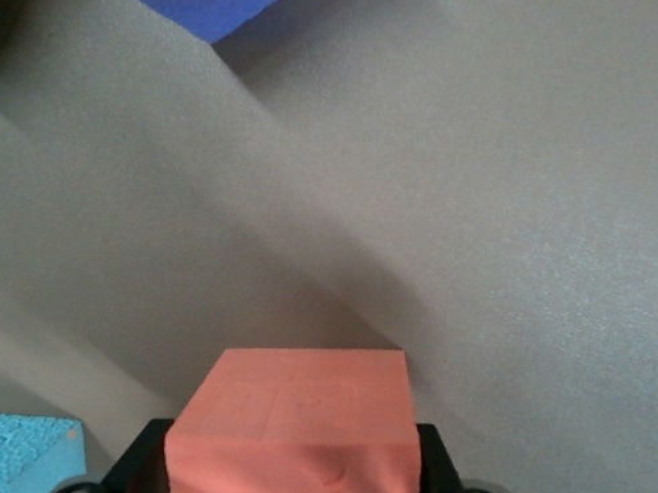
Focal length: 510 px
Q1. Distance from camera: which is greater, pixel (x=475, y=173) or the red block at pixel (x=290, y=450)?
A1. pixel (x=475, y=173)

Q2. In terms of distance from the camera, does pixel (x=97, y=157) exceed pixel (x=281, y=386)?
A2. yep

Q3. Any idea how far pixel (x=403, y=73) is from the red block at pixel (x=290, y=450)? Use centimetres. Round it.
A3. 11

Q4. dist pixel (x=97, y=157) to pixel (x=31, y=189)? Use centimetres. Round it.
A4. 3

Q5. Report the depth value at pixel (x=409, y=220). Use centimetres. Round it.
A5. 17

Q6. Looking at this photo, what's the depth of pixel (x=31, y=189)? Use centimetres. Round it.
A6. 18

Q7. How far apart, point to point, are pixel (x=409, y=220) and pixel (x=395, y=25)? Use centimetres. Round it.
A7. 6

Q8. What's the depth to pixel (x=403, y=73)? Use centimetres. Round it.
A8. 16

